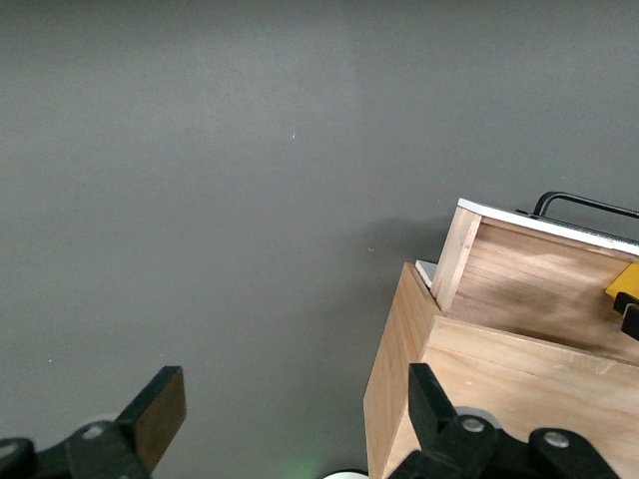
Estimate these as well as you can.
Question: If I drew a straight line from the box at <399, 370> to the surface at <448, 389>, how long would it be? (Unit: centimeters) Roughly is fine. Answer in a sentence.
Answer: The direct distance between the box at <399, 370> and the surface at <448, 389> works out to 8 cm.

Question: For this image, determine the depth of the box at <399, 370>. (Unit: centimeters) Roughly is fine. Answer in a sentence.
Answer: Looking through the camera, the box at <399, 370> is about 48 cm away.

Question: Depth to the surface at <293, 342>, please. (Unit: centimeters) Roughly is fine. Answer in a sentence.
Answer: From the viewpoint of this photo, the surface at <293, 342> is 64 cm away.

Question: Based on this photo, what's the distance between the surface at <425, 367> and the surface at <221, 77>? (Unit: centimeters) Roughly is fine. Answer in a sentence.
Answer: Measured point to point, the surface at <425, 367> and the surface at <221, 77> are 52 cm apart.

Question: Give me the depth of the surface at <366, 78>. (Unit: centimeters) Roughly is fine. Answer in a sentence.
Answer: The distance from the camera to the surface at <366, 78> comes out to 54 cm.

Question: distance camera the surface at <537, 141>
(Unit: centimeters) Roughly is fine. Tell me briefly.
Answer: The surface at <537, 141> sits 54 cm from the camera.

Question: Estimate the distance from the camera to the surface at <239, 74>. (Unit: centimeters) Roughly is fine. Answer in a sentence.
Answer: Seen from the camera, the surface at <239, 74> lies at a depth of 54 cm.

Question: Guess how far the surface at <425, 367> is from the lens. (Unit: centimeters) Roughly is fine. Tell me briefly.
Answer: The depth of the surface at <425, 367> is 14 cm.

